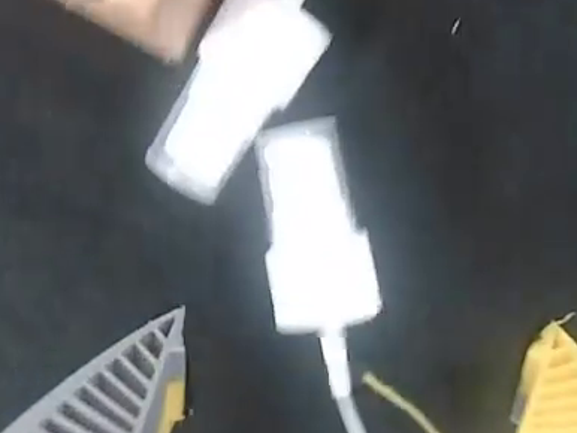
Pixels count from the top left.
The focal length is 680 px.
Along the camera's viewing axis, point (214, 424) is 16 cm out.
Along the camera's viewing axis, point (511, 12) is 16 cm out.
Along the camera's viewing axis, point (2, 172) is 16 cm out.
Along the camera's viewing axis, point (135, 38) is 15 cm out.
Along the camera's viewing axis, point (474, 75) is 16 cm out.
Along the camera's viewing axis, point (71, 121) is 16 cm out.
